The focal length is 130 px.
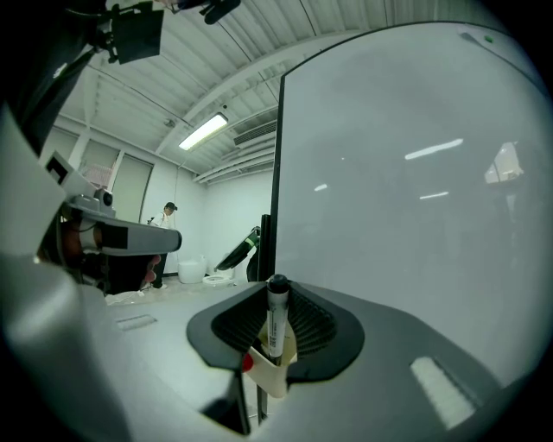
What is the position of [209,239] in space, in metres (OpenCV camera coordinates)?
(-1.962, 0.563, 3.418)

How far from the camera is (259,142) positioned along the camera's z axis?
2.022 m

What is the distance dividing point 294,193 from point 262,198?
259.1 centimetres

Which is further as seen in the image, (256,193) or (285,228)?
(256,193)

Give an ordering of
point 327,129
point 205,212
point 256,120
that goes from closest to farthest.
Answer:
point 327,129 → point 256,120 → point 205,212

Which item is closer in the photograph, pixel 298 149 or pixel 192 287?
pixel 298 149

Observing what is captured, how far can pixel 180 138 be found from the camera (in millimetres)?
2063

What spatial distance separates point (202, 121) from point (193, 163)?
1687 mm

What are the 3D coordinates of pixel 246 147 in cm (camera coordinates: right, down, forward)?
(-60.5, -136.3, 223.2)

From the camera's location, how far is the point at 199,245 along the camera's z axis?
11.437 feet

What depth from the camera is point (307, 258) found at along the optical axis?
0.722 feet

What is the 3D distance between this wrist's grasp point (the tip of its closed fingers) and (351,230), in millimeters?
139

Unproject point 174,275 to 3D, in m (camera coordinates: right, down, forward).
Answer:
(-2.765, 1.484, 2.744)

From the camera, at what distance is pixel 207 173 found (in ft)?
9.714

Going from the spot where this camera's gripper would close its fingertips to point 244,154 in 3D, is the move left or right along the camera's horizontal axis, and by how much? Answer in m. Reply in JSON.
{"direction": "left", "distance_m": 0.668}

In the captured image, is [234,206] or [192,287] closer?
[192,287]

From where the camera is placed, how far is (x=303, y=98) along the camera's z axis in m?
0.268

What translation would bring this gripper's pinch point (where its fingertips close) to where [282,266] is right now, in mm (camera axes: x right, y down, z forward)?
(15, 39, 143)

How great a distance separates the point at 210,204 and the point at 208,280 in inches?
95.65

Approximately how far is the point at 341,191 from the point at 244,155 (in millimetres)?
2707

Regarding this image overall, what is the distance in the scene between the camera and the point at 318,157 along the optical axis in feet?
0.747

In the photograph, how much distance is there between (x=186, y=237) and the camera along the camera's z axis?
318.4cm

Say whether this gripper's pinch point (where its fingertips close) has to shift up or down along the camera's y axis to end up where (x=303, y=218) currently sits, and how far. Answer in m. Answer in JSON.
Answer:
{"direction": "up", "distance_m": 0.055}

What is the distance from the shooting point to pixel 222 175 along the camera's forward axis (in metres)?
3.365

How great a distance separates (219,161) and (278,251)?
351.5cm

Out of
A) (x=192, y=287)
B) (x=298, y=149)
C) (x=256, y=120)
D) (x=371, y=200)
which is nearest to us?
(x=371, y=200)

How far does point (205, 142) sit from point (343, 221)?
2.963 metres
